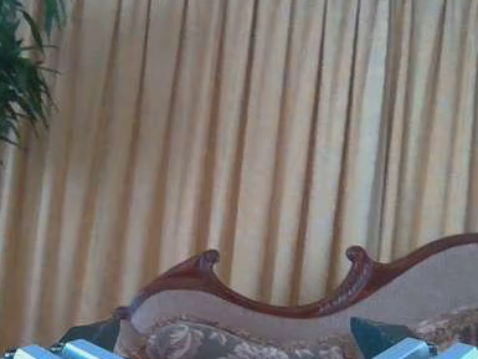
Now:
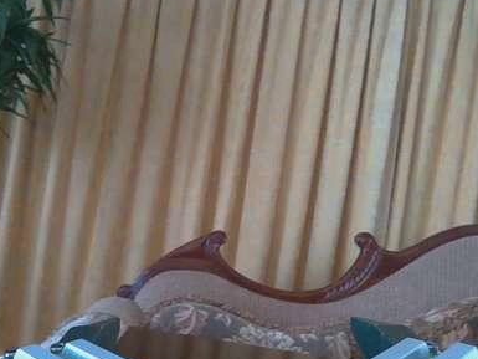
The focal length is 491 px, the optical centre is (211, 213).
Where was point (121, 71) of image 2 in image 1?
[111, 94]
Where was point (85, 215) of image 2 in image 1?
[80, 237]
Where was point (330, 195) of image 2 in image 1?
[322, 209]
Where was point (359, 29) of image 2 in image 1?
[343, 45]
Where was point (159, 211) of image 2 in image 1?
[153, 231]
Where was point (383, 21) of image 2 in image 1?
[366, 37]
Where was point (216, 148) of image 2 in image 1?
[207, 166]
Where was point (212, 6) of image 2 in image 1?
[199, 28]
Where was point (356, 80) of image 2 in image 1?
[343, 95]
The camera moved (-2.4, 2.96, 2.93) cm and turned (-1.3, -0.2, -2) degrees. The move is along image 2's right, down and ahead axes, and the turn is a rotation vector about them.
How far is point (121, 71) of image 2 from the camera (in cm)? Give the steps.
In image 1: (111, 94)
Lens distortion: small
Corrected for the turn = (111, 94) rotated by (1.3, 0.2, 2) degrees = (117, 79)
Parallax in y = 79 − 71 = 8 px, too small to triangulate
Estimated depth ≈ 234.7 cm
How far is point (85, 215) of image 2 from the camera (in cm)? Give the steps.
In image 1: (80, 237)
Lens distortion: small
Corrected for the turn = (80, 237) rotated by (1.3, 0.2, 2) degrees = (81, 221)
Parallax in y = 221 − 215 = 6 px, too small to triangulate
Estimated depth ≈ 237.2 cm
